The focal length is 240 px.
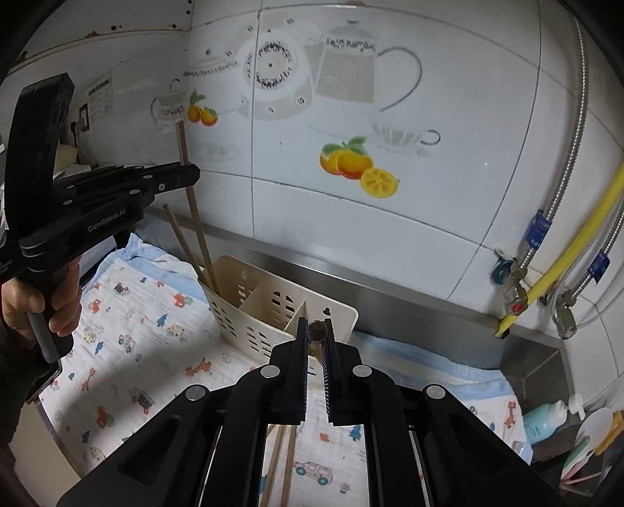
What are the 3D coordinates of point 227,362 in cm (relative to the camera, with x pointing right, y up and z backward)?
(-13.2, -15.3, -34.0)

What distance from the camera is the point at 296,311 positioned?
0.287m

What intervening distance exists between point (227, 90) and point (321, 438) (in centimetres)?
49.1

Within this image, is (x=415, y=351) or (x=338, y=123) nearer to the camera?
(x=338, y=123)

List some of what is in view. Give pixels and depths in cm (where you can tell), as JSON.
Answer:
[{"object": "blue soap bottle", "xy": [546, 419]}, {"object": "printed cloth", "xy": [129, 312], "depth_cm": 37.1}, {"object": "cream utensil holder", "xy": [281, 308], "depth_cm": 32.6}, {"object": "steel ledge", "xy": [410, 296], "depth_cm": 33.1}, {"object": "yellow hose", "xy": [577, 249]}]

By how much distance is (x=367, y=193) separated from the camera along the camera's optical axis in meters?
0.280

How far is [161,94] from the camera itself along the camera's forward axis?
269 mm

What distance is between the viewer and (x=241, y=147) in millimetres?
298

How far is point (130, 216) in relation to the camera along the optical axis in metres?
0.101

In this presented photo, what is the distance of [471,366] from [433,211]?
319 millimetres

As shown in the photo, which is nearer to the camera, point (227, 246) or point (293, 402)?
point (293, 402)

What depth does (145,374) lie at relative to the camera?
29.3 centimetres

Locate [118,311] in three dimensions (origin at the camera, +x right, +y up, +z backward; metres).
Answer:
(-0.395, -0.093, -0.368)

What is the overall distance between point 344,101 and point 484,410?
515mm

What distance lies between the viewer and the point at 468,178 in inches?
8.54

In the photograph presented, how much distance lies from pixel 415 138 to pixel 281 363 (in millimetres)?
253

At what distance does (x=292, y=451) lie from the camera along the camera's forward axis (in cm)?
24.8

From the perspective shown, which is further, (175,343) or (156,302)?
(156,302)
